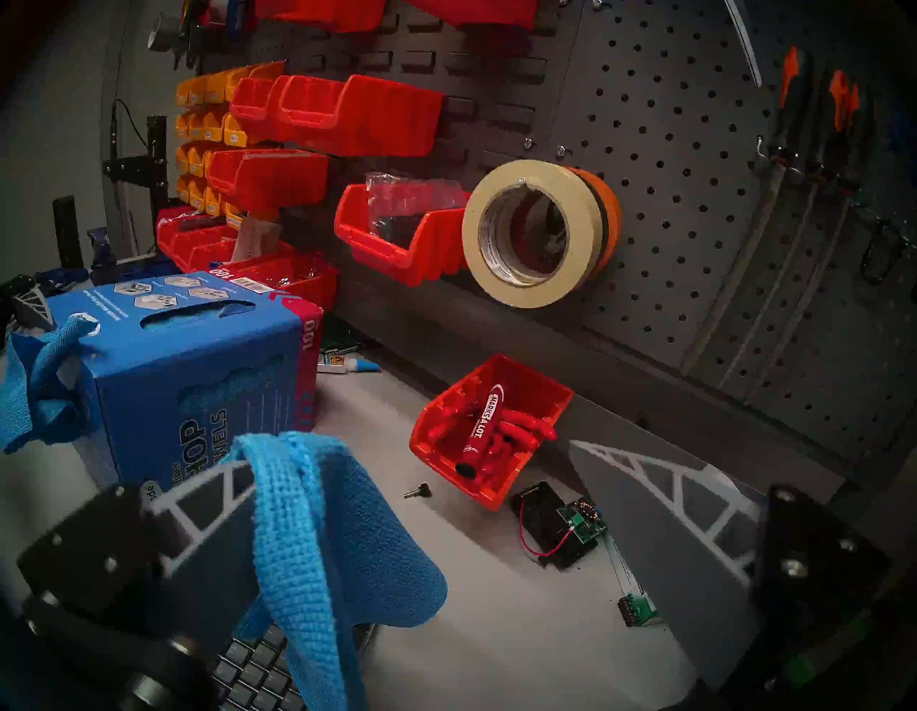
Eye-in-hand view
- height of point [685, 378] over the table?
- About 0.218 m.
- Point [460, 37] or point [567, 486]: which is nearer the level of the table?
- Point [567, 486].
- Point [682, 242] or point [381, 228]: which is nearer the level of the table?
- Point [381, 228].
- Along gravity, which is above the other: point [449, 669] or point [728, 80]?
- Point [728, 80].
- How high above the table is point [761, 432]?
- About 0.202 m.
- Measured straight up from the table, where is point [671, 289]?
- About 0.298 m.
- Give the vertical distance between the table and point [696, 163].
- About 0.413 m.
